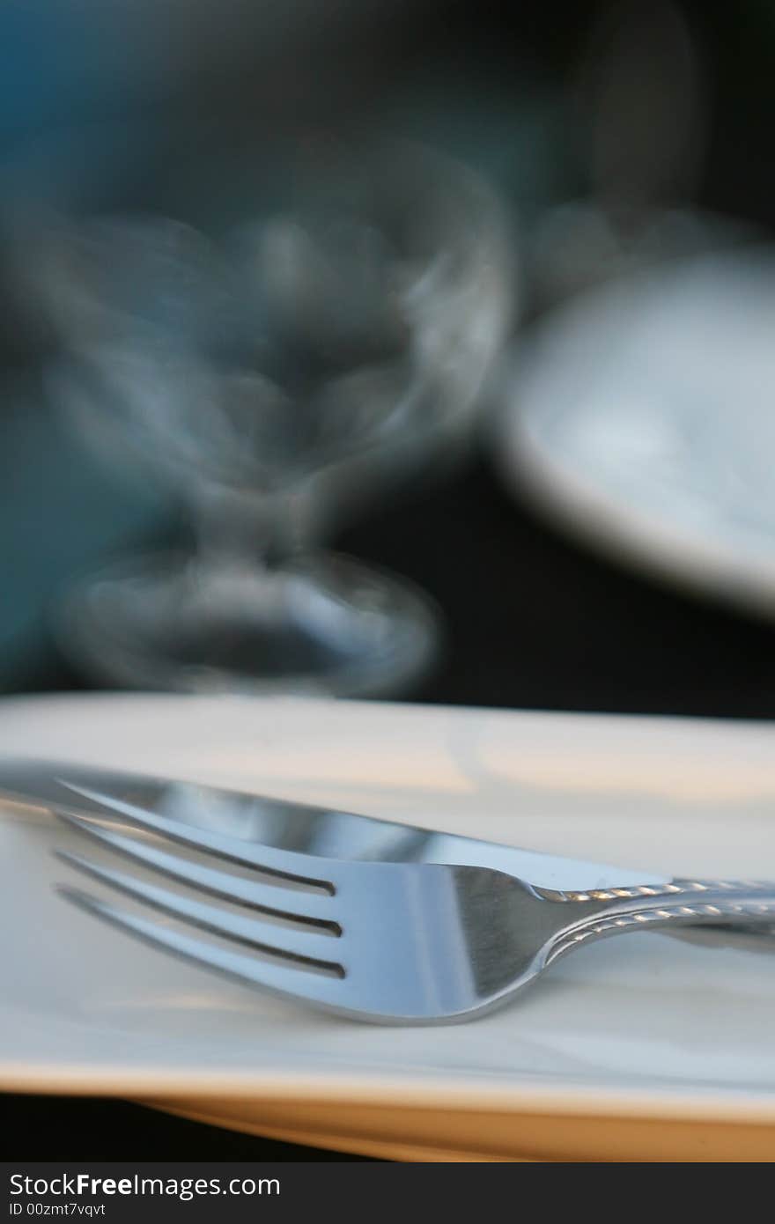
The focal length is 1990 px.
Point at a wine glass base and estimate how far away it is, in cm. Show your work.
Location: (248, 627)
Edge pixels: (62, 620), (436, 634)
Size in pixels = √((436 - 62)² + (634 - 620)²) = 374 px
Actual size ≈ 7.6 cm
Distance = focal length · actual size / size in pixels = 1990 · 7.6 / 374 = 40.4 cm
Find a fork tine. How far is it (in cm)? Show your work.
Location: (214, 956)
Edge pixels: (58, 890), (337, 1000)
Size in pixels = √((337 - 58)² + (1000 - 890)²) = 300 px
Actual size ≈ 4.2 cm
Distance = focal length · actual size / size in pixels = 1990 · 4.2 / 300 = 27.9 cm
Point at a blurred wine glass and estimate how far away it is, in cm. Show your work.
Location: (276, 407)
Edge pixels: (198, 686), (345, 152)
Size in pixels = √((345 - 198)² + (686 - 152)²) = 554 px
Actual size ≈ 11.3 cm
Distance = focal length · actual size / size in pixels = 1990 · 11.3 / 554 = 40.6 cm
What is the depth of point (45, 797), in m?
0.289
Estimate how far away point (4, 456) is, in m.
0.482
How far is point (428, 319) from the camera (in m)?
0.408
